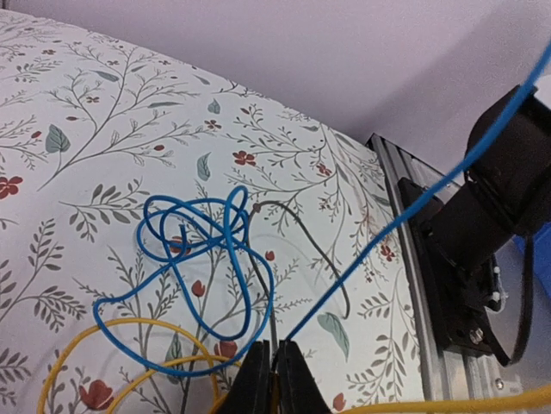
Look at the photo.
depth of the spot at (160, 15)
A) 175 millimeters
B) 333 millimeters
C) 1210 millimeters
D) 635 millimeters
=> B
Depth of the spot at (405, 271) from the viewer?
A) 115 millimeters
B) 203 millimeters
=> B
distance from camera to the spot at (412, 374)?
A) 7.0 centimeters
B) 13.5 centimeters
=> B
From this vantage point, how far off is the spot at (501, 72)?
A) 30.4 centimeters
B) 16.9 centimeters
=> A
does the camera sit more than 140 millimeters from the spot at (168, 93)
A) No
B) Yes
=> B
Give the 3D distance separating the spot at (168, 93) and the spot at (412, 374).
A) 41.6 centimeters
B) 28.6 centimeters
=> B
